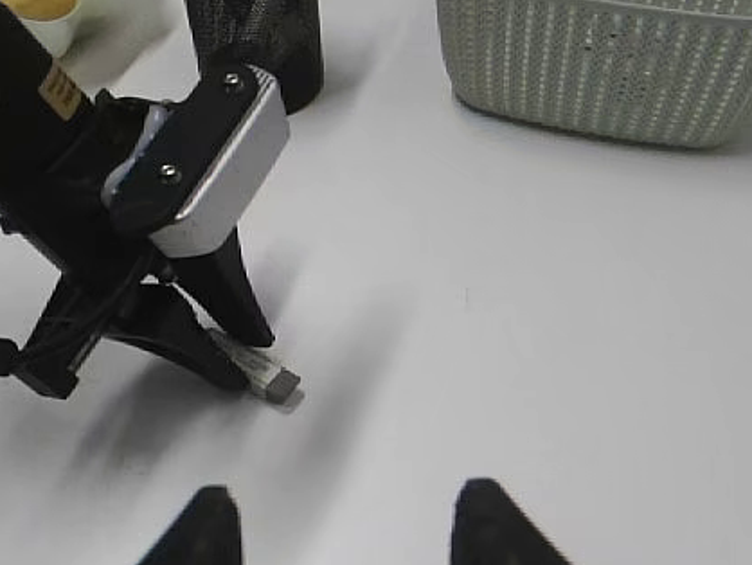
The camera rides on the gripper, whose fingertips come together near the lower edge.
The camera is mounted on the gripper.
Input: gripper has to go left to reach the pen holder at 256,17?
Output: Yes.
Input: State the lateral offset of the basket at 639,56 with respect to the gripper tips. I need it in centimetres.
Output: Maybe 14.8 centimeters to the right.
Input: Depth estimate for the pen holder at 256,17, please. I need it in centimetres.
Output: I'd say 46.4 centimeters.
